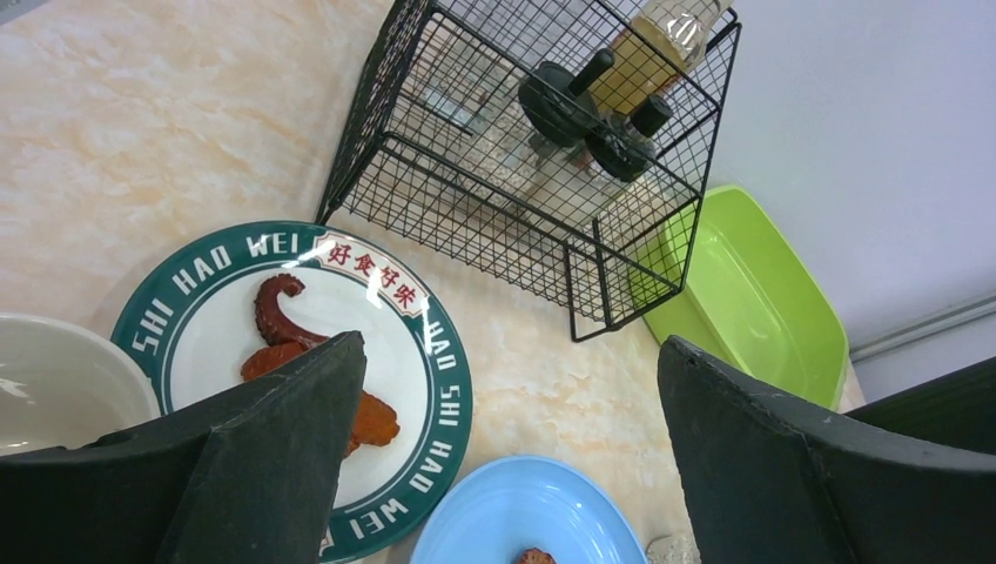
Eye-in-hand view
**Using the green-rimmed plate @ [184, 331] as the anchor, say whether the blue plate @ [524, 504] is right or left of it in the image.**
right

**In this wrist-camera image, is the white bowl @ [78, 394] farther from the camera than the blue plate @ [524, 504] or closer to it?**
closer

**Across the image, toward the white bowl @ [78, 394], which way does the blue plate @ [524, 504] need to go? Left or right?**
left

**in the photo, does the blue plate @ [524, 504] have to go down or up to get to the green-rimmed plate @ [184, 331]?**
up

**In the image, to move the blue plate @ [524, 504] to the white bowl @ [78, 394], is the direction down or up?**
up

